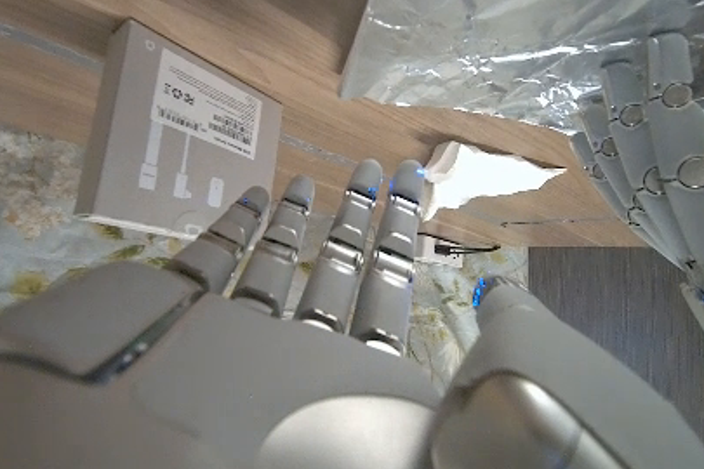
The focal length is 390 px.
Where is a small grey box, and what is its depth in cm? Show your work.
Pixel: (185, 134)
Edges: (97, 117), (275, 155)
Apparent size = √((275 − 97)² + (155 − 117)²) = 182 px
True size ≈ 10.8 cm
Depth = focal length × true size ÷ apparent size = 390 × 10.8 ÷ 182 = 23.1 cm
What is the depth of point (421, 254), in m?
0.785
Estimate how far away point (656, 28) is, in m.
0.158
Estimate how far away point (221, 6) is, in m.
0.189
